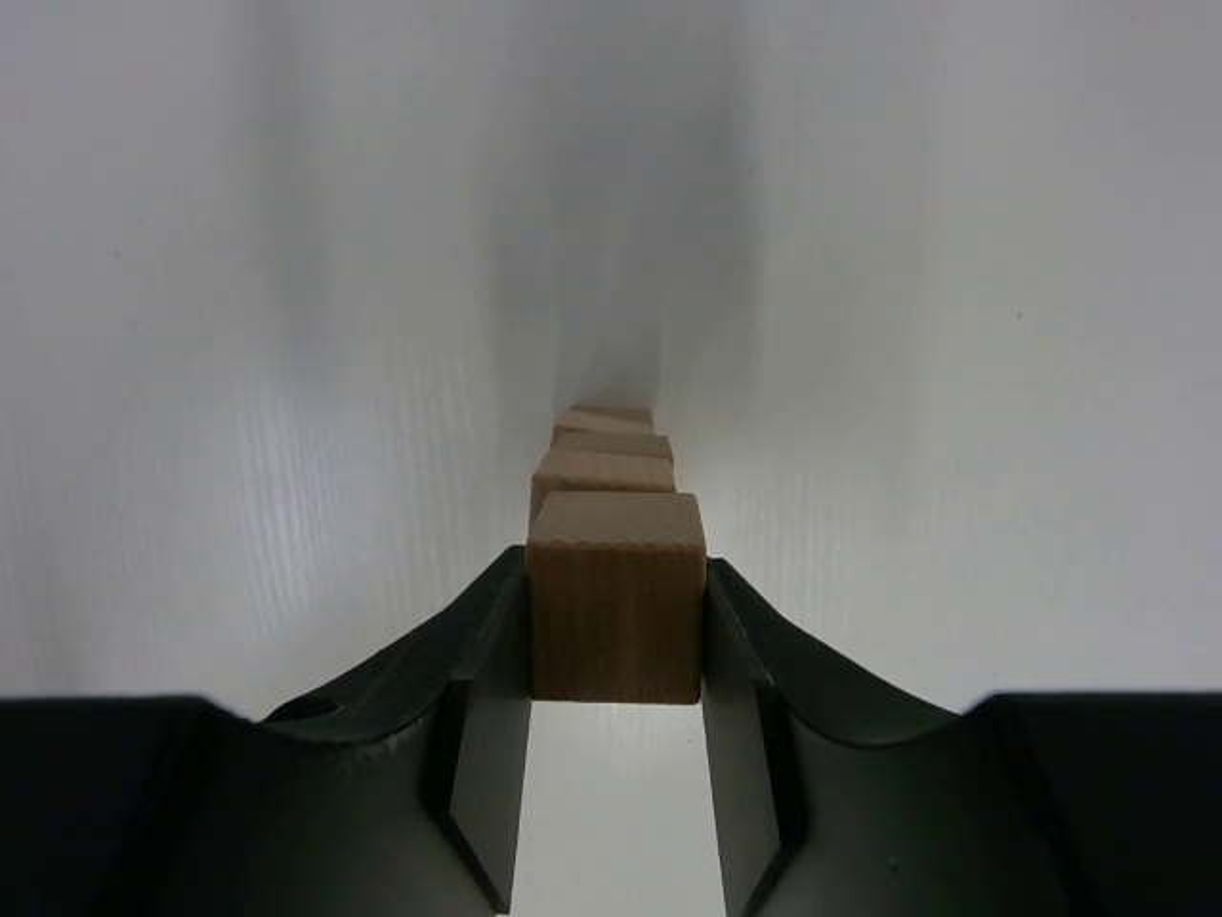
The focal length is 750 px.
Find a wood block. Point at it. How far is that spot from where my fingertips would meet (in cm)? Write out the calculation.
Where the fingertips would meet: at (610, 577), depth: about 14.9 cm
Wood block: at (613, 558), depth: about 12.7 cm
Ahead = object depth - fingertip depth = 12.7 - 14.9 = -2.2 cm
Right of the fingertips: about 0.1 cm
Down from the fingertips: about -0.6 cm
Straight-line distance = sqrt(ahead^2 + right^2 + down^2) = sqrt((-2.2)^2 + 0.1^2 + (-0.6)^2) = 2.3 cm
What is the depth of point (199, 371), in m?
0.26
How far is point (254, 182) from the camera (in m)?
0.25
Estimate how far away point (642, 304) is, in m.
0.26
